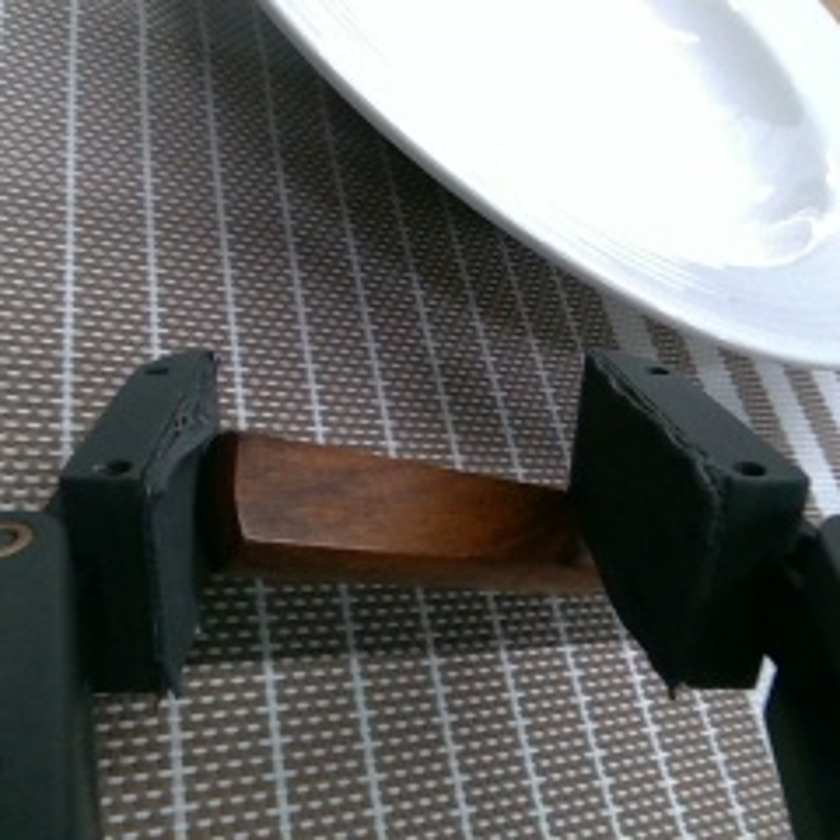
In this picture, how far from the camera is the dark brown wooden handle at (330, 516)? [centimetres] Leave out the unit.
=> 9.0
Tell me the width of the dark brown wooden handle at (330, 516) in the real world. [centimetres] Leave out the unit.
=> 1.6
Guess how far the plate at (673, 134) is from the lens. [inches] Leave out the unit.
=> 8.2
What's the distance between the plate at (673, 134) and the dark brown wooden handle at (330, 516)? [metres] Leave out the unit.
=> 0.174
